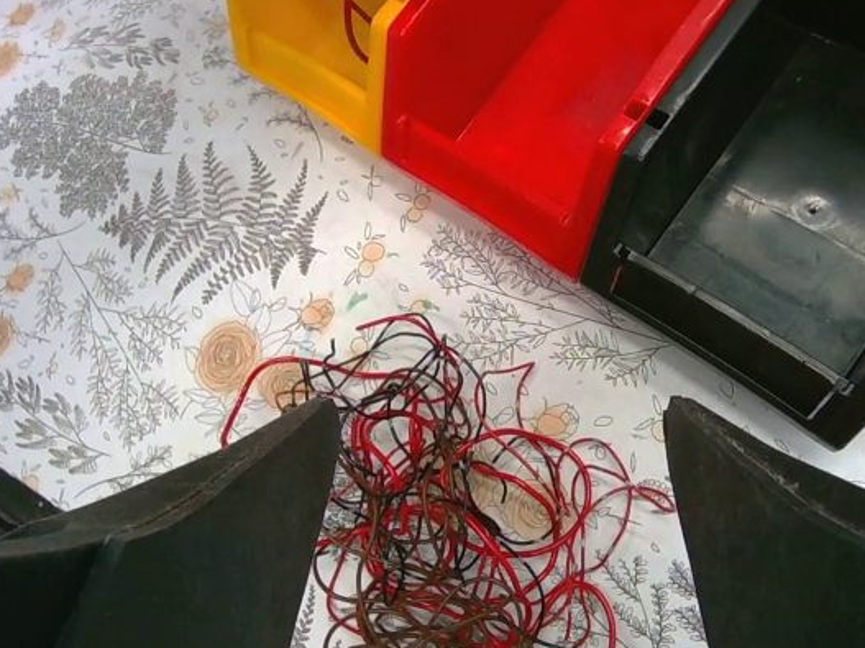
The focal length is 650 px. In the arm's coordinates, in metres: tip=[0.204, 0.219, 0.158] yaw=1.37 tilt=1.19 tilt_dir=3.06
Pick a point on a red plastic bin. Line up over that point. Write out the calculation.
Red plastic bin: pixel (535, 50)
Spot straight below the gripper: (594, 470)
Gap right in the image: about -0.022 m
Gap up in the image: about 0.217 m
Image right, in the arm's axes = (cos(yaw), sin(yaw)) = (cos(1.37), sin(1.37)) = (0.199, 0.980)
Image up, in the arm's axes = (-sin(yaw), cos(yaw)) = (-0.980, 0.199)
Move = gap right * image right + gap up * image up = -0.022 * (0.199, 0.980) + 0.217 * (-0.980, 0.199) = (-0.217, 0.022) m
New position = tip + move = (0.204, 0.219) + (-0.217, 0.022) = (-0.013, 0.241) m
Length of the move = sqrt((-0.217)^2 + 0.022^2) = 0.218 m
Already lined up (within 0.02 m)? 0.218 >= 0.02, so no
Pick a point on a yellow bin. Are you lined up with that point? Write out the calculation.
Yellow bin: pixel (314, 46)
Spot straight below the gripper: (594, 470)
Gap right in the image: about -0.144 m
Gap up in the image: about 0.231 m
Image right, in the arm's axes = (cos(yaw), sin(yaw)) = (cos(1.37), sin(1.37)) = (0.199, 0.980)
Image up, in the arm's axes = (-sin(yaw), cos(yaw)) = (-0.980, 0.199)
Move = gap right * image right + gap up * image up = -0.144 * (0.199, 0.980) + 0.231 * (-0.980, 0.199) = (-0.255, -0.095) m
New position = tip + move = (0.204, 0.219) + (-0.255, -0.095) = (-0.051, 0.124) m
Length of the move = sqrt((-0.255)^2 + (-0.095)^2) = 0.272 m
Lined up (within 0.02 m)? 0.272 >= 0.02, so no
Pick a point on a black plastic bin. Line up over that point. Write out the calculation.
Black plastic bin: pixel (818, 205)
Spot straight below the gripper: (594, 470)
Gap right in the image: about 0.104 m
Gap up in the image: about 0.113 m
Image right, in the arm's axes = (cos(yaw), sin(yaw)) = (cos(1.37), sin(1.37)) = (0.199, 0.980)
Image up, in the arm's axes = (-sin(yaw), cos(yaw)) = (-0.980, 0.199)
Move = gap right * image right + gap up * image up = 0.104 * (0.199, 0.980) + 0.113 * (-0.980, 0.199) = (-0.090, 0.124) m
New position = tip + move = (0.204, 0.219) + (-0.090, 0.124) = (0.114, 0.343) m
Length of the move = sqrt((-0.090)^2 + 0.124^2) = 0.153 m
Already lined up (within 0.02 m)? 0.153 >= 0.02, so no
